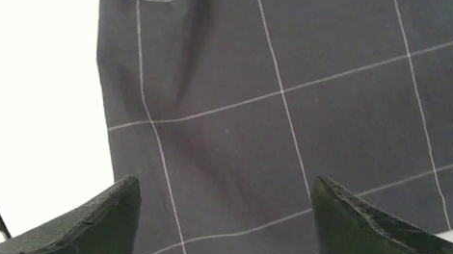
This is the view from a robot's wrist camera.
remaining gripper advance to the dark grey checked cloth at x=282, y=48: 0.14 m.
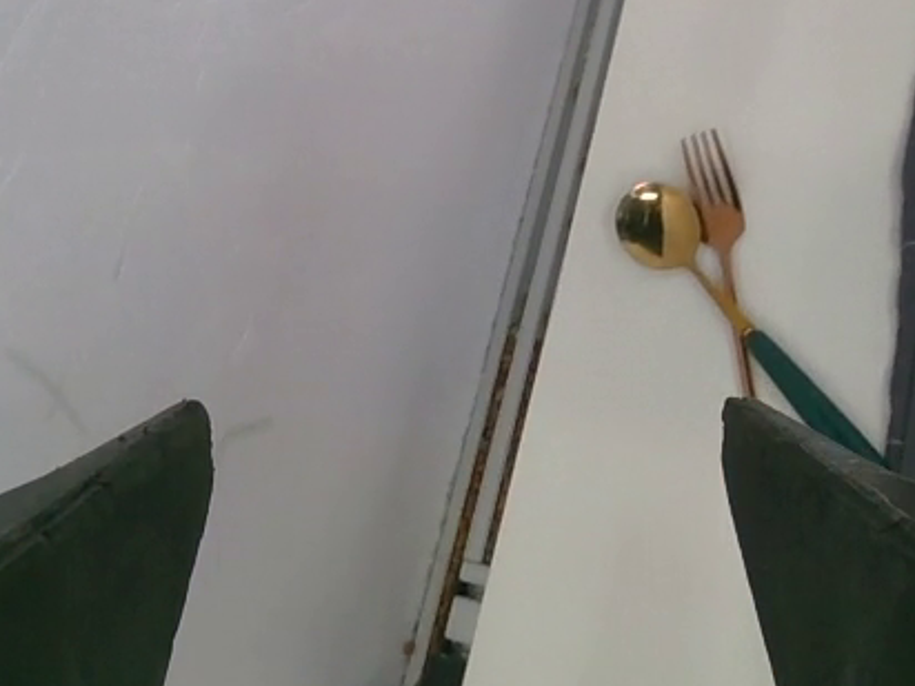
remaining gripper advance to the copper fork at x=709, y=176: 0.26 m.
